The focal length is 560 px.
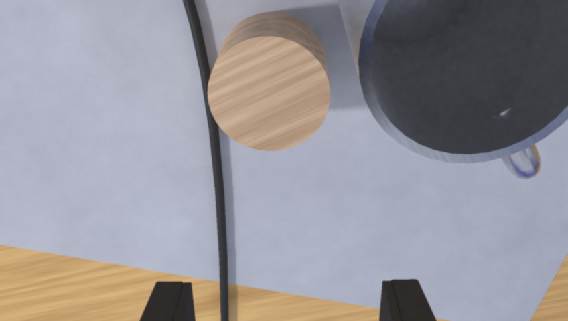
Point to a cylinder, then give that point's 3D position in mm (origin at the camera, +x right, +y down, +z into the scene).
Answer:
(270, 83), at (-6, -32, 234)

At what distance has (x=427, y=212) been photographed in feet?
1.022

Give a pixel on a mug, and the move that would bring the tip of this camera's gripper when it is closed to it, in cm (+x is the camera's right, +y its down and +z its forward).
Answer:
(463, 75), offset (6.8, -6.7, 8.6)

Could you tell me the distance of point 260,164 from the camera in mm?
299

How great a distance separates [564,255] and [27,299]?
0.325 metres

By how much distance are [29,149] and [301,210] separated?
0.150 m

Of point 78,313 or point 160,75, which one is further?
point 78,313

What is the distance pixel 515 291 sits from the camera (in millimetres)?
337

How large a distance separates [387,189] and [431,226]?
0.036m

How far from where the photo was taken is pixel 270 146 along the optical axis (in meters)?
0.248

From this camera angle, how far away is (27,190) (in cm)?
31.0

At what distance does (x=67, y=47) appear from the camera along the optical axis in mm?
271

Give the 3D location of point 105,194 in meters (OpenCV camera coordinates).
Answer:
(-0.099, 0.019, 0.310)

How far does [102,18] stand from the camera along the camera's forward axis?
0.865 feet

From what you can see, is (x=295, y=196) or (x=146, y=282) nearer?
(x=295, y=196)

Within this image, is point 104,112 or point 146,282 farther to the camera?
point 146,282

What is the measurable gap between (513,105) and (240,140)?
0.379 feet

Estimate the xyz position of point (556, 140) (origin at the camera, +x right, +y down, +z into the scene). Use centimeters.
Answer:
(14.0, -1.0, 28.9)

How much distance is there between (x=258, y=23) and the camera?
24.4 centimetres
